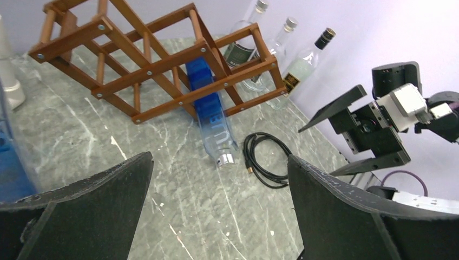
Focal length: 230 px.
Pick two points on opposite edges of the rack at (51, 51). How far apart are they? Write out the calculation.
Real span ≈ 40.1 cm
Opposite edges: (38, 62), (276, 62)
Apparent span = 276 - 38 = 238 px
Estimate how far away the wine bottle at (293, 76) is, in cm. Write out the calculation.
Real span ≈ 28.6 cm
Opposite edges: (270, 105), (331, 30)
Apparent span = √((331 - 270)² + (105 - 30)²) = 97 px
Distance = focal length · real span / apparent span = 230 · 28.6 / 97 = 67.8 cm
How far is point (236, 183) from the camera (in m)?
0.541
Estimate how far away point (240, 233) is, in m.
0.476
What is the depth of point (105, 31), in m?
0.331
